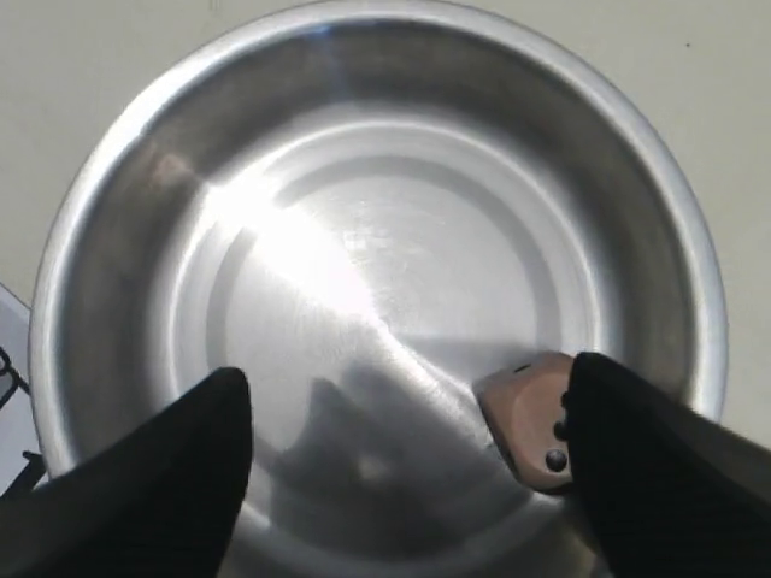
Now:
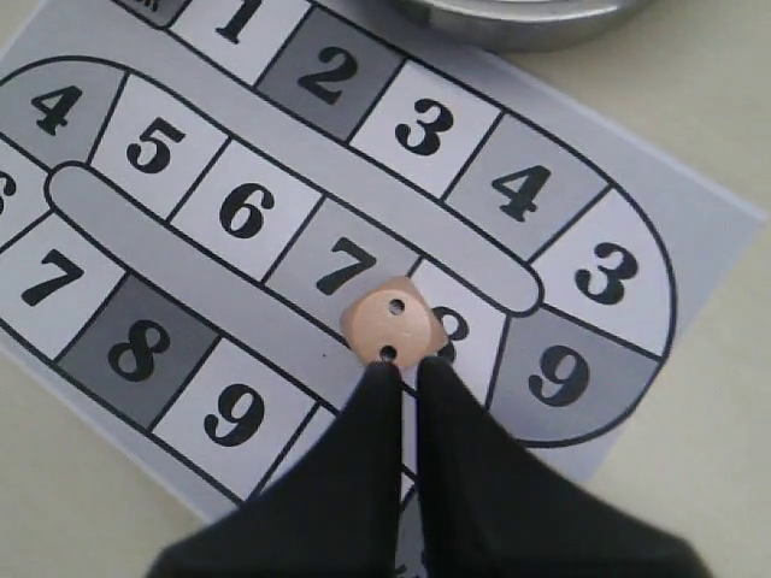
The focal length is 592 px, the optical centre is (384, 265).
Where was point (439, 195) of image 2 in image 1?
out of view
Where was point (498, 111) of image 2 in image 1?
out of view
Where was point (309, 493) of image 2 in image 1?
on the gripper
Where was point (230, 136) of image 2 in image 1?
out of view
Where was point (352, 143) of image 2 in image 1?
out of view
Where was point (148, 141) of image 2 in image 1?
out of view
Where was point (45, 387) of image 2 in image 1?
out of view
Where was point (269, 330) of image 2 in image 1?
out of view
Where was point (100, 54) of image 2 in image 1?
out of view
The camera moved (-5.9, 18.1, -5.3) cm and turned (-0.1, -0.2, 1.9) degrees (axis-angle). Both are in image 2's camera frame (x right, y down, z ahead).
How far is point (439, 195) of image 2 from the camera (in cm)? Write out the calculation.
In image 1: out of view, so can't triangulate
Depth by eye ≈ 23.5 cm
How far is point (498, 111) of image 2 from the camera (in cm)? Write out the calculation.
In image 1: out of view, so can't triangulate
Depth by eye ≈ 23.8 cm
